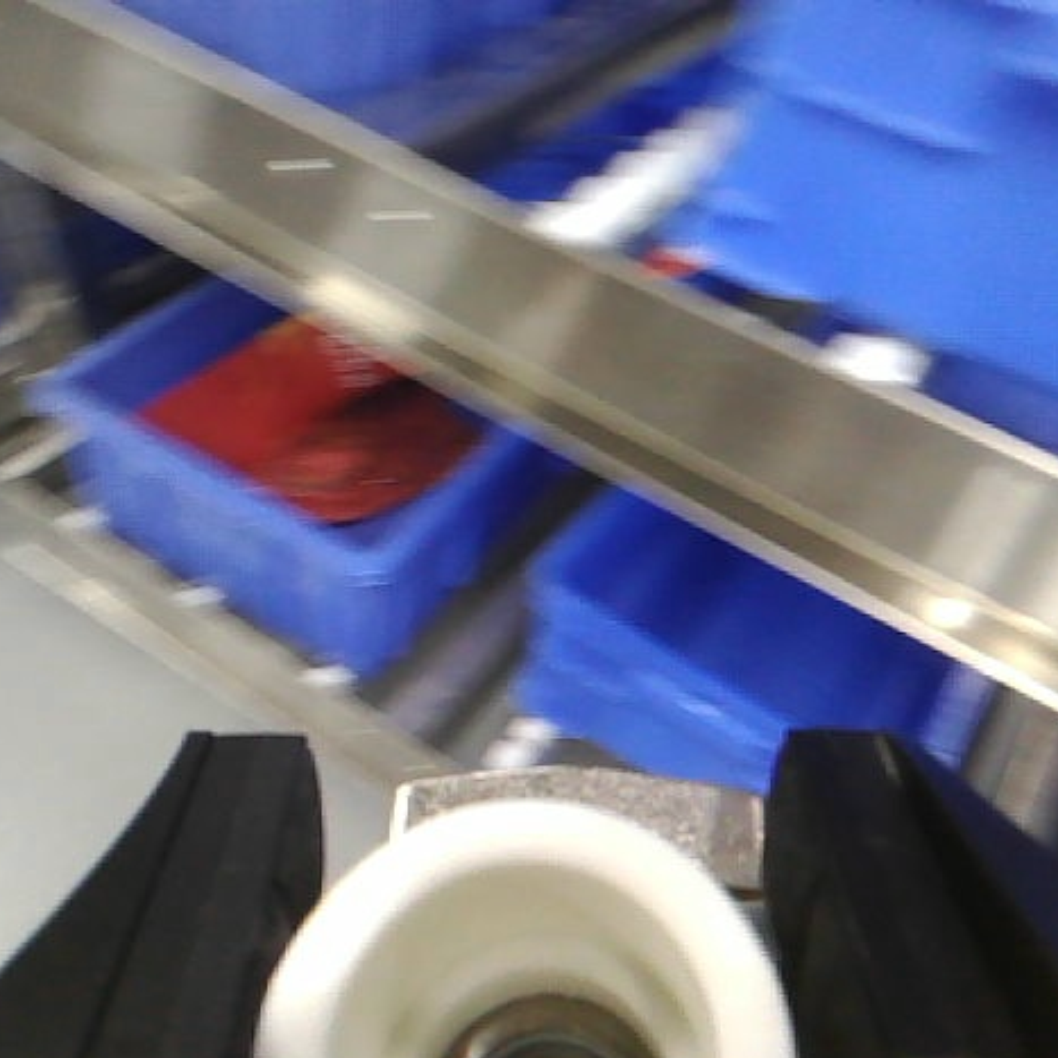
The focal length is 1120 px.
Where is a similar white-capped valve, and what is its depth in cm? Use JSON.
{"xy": [533, 939], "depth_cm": 10.6}
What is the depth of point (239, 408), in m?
1.031
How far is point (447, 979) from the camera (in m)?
0.103
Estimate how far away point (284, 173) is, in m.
0.527
